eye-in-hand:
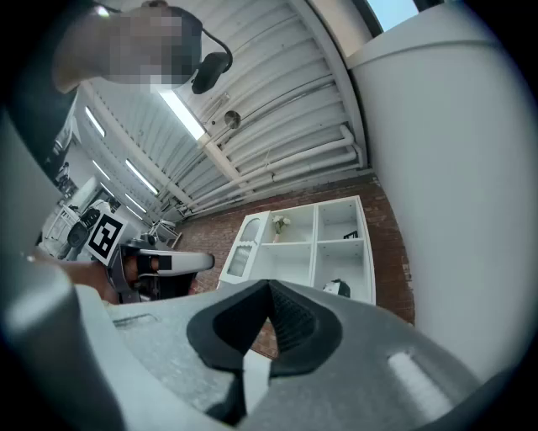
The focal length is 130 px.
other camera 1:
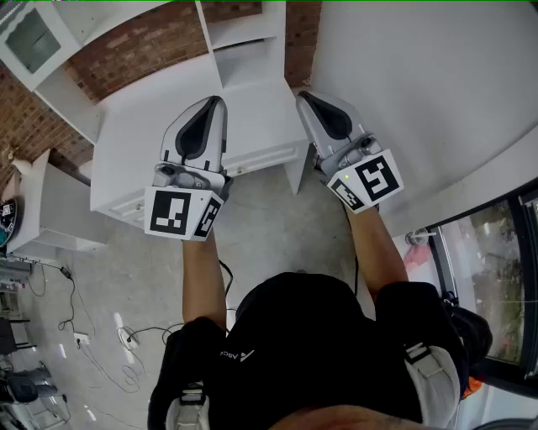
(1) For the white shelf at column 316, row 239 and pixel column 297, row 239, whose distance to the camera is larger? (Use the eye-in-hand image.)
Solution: It's pixel column 297, row 239.
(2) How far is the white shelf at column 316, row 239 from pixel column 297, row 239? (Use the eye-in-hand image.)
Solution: They're about 17.5 centimetres apart.
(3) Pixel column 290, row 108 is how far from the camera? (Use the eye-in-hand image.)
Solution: Depth: 56.5 centimetres.
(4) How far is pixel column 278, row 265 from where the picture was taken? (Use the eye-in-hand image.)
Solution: Close to 58.0 centimetres.
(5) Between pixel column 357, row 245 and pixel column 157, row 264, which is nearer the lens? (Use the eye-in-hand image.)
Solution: Pixel column 157, row 264 is nearer.
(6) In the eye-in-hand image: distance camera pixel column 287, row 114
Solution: Pixel column 287, row 114 sits about 59.6 centimetres away.
